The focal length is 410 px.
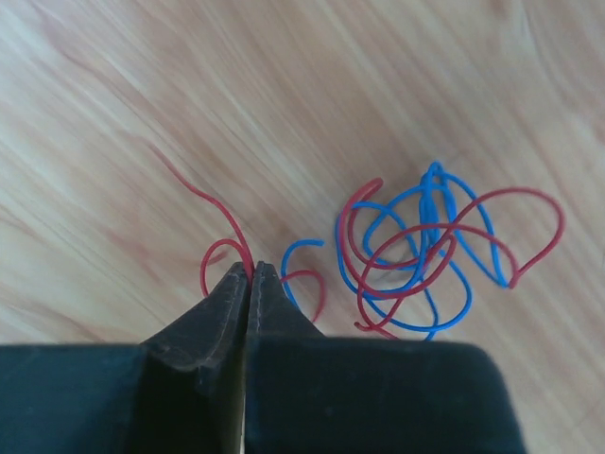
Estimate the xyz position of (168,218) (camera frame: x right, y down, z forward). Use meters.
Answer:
(-0.052, -0.003, 0.153)

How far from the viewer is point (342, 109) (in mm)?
149

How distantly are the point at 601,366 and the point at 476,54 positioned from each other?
0.584ft

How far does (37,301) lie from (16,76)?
87 millimetres

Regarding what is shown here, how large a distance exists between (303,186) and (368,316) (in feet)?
0.225

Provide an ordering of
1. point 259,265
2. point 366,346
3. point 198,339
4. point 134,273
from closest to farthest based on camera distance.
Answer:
point 366,346, point 198,339, point 259,265, point 134,273

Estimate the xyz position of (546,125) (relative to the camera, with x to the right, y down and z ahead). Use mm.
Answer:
(95, -40, 166)

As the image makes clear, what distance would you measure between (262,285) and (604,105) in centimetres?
15.2

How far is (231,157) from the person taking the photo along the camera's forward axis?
0.486 ft

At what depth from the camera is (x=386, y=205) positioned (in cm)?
16.7

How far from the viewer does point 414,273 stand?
18.1 cm

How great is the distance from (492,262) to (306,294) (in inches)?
3.29

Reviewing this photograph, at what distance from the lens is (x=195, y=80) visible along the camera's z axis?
136mm

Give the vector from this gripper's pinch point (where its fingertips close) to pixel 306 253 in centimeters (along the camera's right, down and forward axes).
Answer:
(2.2, -0.6, 2.1)

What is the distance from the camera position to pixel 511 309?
199 mm

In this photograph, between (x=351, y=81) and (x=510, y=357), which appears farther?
(x=510, y=357)

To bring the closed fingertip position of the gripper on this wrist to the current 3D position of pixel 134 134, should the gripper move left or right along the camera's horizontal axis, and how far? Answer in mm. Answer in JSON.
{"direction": "left", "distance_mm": 39}

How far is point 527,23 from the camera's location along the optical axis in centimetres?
15.0

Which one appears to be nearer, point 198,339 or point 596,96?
point 198,339

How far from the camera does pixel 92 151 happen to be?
0.138 metres

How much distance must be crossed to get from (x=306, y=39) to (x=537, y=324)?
171 millimetres

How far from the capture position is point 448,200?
0.171 meters

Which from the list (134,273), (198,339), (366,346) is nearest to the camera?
(366,346)

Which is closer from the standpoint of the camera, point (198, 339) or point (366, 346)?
point (366, 346)

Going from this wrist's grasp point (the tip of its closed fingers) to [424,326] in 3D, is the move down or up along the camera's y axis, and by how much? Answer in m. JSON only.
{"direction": "down", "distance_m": 0.029}

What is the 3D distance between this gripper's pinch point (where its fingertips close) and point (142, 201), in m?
0.048

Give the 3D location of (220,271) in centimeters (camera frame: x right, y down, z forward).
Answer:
(-3.4, 1.8, 16.5)
